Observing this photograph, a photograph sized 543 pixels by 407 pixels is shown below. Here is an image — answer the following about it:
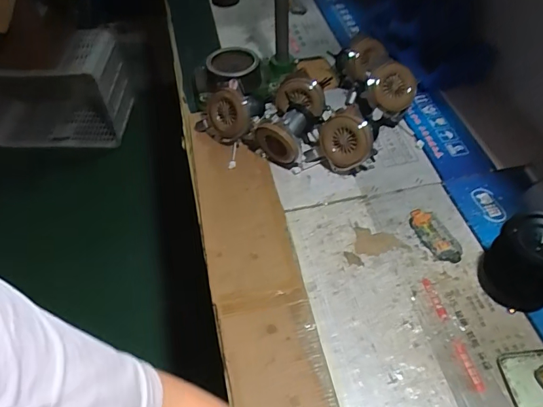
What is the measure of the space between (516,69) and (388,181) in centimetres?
38.3

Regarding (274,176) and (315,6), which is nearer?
(274,176)

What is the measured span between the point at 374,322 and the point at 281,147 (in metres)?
0.375

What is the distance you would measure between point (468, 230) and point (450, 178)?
0.122 metres

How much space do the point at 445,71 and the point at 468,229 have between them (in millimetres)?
413

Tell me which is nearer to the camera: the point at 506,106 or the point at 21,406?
the point at 21,406

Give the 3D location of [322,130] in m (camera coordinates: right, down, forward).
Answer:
(0.100, -0.143, 0.854)

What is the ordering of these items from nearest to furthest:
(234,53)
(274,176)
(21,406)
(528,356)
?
(21,406)
(528,356)
(274,176)
(234,53)

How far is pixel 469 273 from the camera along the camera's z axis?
2.387 ft

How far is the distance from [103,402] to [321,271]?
0.524 metres

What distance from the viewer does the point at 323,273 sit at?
738mm

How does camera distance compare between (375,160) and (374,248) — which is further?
(375,160)

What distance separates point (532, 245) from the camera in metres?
0.627

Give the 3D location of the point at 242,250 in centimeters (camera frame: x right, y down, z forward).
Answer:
(-5.3, 8.4, 78.0)

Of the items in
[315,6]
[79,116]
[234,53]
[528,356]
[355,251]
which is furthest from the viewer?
[79,116]

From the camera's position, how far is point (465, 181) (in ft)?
2.795

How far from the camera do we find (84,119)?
2078 millimetres

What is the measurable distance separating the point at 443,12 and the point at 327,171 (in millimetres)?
518

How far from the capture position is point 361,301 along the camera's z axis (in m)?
0.701

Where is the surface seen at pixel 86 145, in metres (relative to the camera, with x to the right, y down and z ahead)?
(-0.874, -0.274, 2.066)

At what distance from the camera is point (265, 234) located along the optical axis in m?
0.794

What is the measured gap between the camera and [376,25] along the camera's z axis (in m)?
1.147

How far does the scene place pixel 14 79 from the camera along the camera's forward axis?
1866 millimetres
